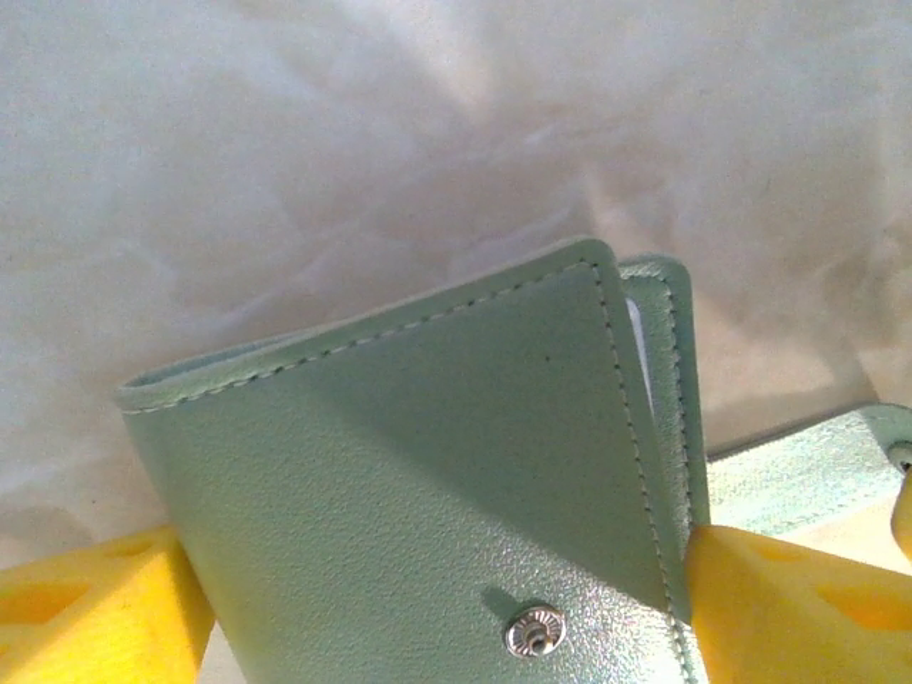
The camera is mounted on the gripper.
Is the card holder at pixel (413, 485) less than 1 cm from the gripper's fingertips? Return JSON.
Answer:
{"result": false}
